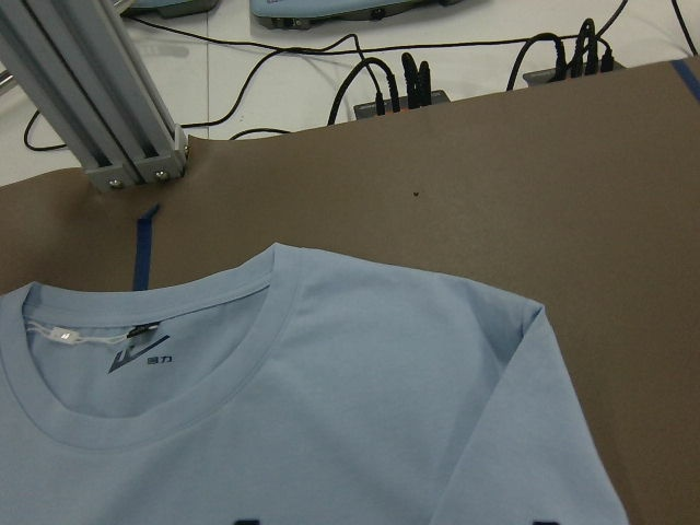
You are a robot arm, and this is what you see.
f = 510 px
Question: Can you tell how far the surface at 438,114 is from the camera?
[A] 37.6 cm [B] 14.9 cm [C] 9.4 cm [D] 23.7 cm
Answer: [A] 37.6 cm

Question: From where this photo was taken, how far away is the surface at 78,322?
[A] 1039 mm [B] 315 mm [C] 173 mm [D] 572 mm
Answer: [B] 315 mm

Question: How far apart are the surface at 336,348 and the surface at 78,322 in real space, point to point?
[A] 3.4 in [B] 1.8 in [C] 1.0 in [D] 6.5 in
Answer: [D] 6.5 in

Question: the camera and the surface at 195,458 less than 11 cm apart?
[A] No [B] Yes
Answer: [A] No

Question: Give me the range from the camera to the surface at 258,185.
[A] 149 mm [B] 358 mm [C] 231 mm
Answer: [B] 358 mm

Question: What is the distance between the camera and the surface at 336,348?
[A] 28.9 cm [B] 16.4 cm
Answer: [A] 28.9 cm

